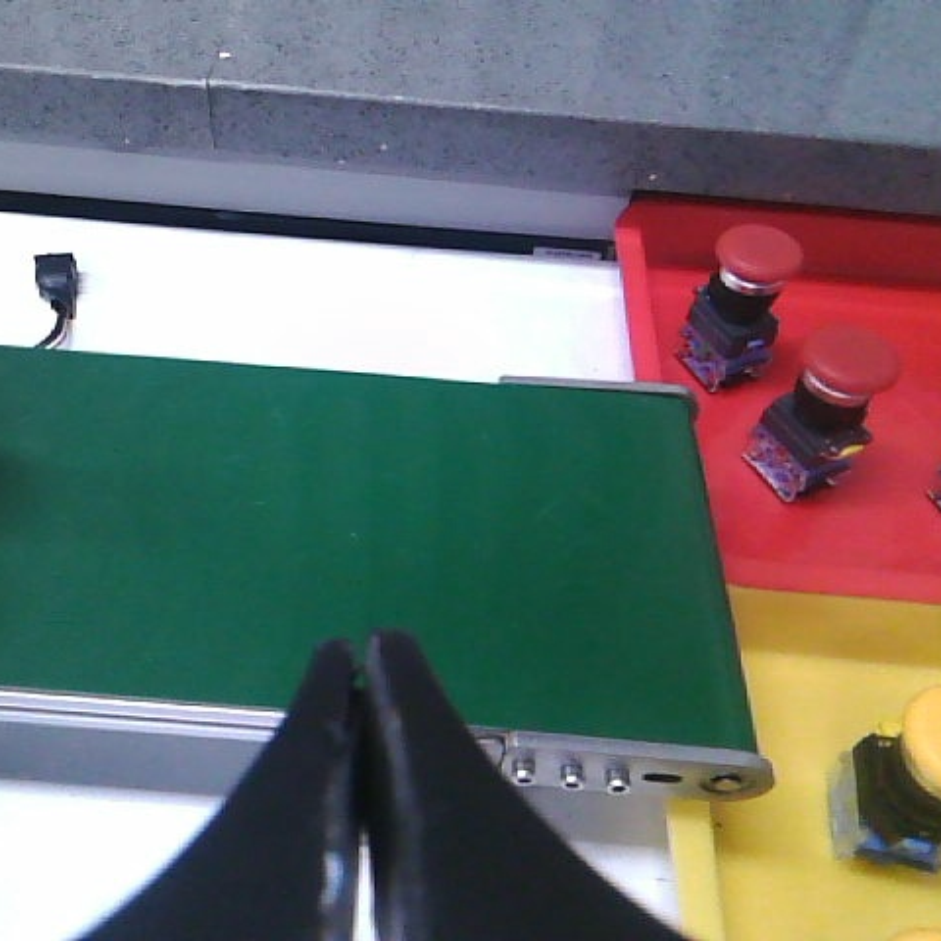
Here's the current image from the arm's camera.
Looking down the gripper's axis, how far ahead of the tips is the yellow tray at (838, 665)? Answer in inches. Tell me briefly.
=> Approximately 9.1 inches.
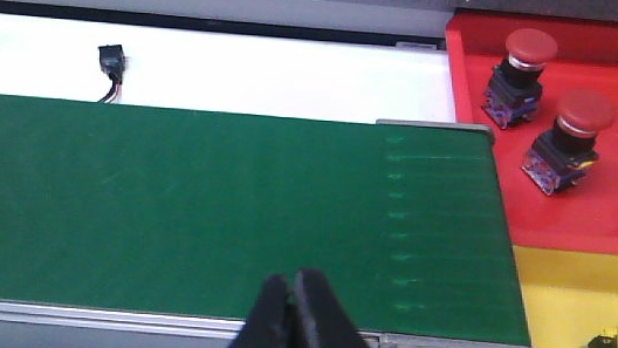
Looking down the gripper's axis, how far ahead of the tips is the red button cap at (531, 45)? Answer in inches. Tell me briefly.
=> Approximately 13.3 inches.
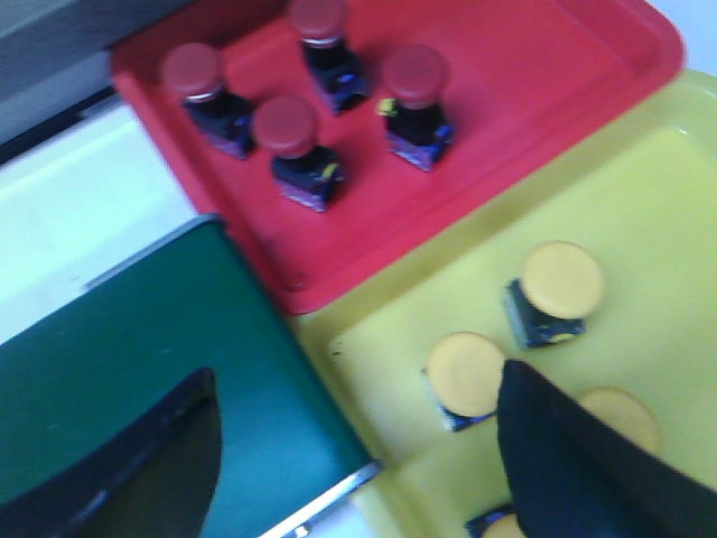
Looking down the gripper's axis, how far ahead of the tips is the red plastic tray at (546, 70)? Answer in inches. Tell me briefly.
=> Approximately 12.7 inches.
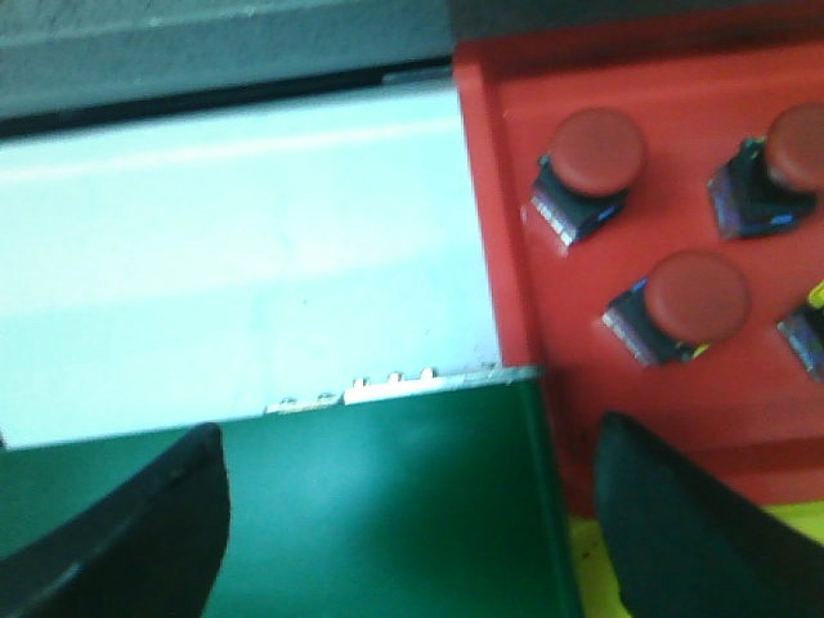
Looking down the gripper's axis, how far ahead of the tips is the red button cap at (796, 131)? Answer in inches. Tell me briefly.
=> Approximately 6.4 inches.
